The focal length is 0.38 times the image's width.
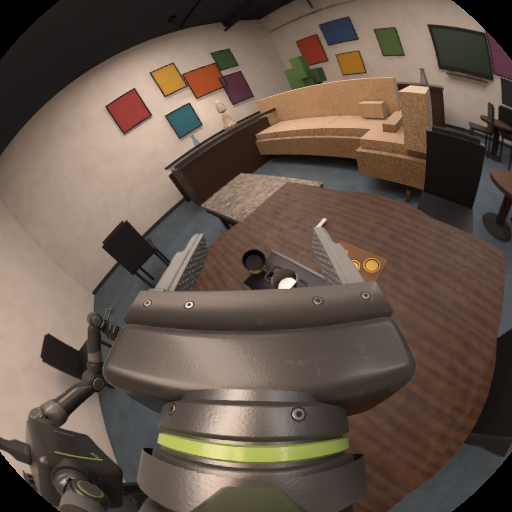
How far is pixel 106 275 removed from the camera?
11.506ft

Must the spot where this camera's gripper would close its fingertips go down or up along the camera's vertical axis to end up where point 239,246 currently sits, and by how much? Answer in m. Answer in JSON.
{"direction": "up", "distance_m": 0.035}

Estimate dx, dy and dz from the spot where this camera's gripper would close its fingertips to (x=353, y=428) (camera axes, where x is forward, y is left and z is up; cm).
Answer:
(15.9, -25.6, -47.0)

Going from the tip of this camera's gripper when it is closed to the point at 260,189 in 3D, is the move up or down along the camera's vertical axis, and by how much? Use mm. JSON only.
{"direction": "up", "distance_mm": 674}

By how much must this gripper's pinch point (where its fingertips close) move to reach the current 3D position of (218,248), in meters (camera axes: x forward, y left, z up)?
(0.894, 0.209, 0.028)

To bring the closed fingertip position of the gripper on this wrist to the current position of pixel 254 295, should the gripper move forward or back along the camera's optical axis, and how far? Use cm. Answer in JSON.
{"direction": "back", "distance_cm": 8.8}

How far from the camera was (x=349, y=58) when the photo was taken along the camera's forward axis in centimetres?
260.7

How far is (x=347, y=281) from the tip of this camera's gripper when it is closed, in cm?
8.7

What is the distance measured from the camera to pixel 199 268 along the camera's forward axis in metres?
0.14

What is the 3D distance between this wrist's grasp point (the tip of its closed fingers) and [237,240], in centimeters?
87.7

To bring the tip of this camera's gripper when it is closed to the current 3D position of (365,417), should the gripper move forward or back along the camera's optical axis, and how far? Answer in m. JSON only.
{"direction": "forward", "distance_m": 0.166}

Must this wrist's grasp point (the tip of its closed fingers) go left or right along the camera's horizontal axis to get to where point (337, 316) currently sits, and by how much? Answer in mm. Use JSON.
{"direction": "right", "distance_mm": 27}

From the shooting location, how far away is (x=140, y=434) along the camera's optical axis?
1078 millimetres

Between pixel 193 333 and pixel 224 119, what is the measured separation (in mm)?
3977

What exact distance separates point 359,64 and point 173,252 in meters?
6.03

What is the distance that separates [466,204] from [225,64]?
5.46 meters

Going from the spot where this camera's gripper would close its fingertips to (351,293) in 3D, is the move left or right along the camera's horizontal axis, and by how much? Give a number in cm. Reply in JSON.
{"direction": "right", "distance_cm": 3.6}

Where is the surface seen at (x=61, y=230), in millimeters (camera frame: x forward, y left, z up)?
(2527, 3984, 522)

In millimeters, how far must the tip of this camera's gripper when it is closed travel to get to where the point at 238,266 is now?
744

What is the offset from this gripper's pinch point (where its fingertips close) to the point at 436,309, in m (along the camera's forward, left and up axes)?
(0.244, -0.566, -0.182)
